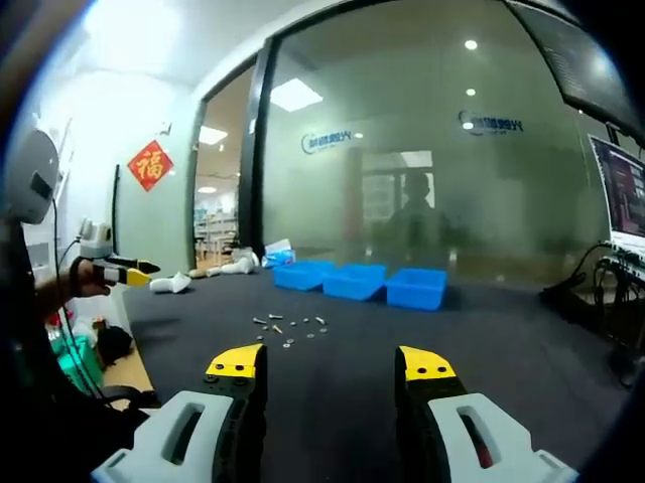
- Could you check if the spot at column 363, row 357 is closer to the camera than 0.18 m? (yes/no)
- No
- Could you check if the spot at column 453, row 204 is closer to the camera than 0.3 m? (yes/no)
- No
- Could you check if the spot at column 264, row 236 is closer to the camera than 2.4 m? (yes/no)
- Yes
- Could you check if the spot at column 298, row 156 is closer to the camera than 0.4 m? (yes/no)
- No
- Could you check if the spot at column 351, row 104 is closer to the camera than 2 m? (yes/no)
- Yes
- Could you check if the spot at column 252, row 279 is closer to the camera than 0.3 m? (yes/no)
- No
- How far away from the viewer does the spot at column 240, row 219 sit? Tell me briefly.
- 1.046 m.
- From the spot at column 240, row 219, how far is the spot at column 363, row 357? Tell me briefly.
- roughly 0.999 m
